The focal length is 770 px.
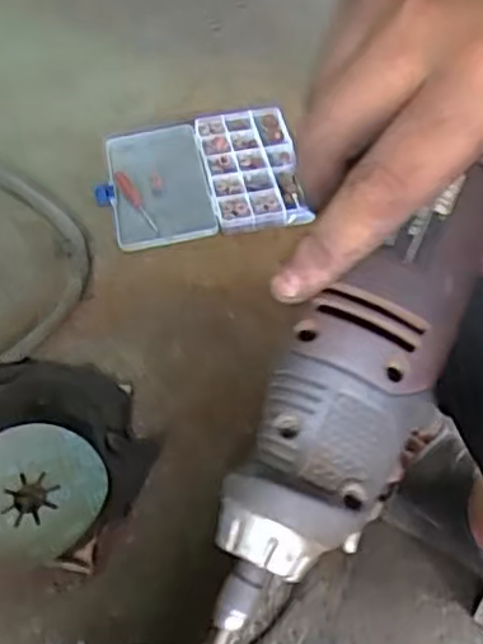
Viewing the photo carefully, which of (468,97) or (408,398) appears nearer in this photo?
(468,97)

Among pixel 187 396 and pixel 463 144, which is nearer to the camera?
pixel 463 144

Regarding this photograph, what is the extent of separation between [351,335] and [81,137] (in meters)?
0.73

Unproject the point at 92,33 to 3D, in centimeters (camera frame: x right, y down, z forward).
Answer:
(-20.9, -40.3, 104.4)

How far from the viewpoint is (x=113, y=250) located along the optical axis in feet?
2.41

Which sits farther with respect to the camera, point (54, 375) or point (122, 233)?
point (122, 233)

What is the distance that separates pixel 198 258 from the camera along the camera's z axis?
73.4 centimetres

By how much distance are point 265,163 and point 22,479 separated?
0.41 meters

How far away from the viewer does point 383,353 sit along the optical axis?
20.9cm

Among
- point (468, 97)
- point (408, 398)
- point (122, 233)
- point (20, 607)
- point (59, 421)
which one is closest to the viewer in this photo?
point (468, 97)

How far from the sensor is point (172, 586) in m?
0.54

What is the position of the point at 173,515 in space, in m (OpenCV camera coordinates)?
(-0.049, 0.139, 0.565)

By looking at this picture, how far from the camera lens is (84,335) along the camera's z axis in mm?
670

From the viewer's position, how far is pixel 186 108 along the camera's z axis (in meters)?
0.92

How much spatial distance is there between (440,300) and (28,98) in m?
0.80

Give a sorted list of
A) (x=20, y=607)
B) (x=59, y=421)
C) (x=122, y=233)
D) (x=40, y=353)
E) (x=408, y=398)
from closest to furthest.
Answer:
(x=408, y=398) < (x=20, y=607) < (x=59, y=421) < (x=40, y=353) < (x=122, y=233)

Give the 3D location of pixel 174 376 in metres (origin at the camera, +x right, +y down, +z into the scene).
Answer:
(-0.056, 0.045, 0.646)

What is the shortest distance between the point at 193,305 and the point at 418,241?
49.0cm

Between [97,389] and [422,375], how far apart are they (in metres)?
0.45

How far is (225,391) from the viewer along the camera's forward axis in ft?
2.10

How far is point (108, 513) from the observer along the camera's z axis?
22.04 inches

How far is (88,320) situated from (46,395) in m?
0.09

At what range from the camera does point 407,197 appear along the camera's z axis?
0.630ft
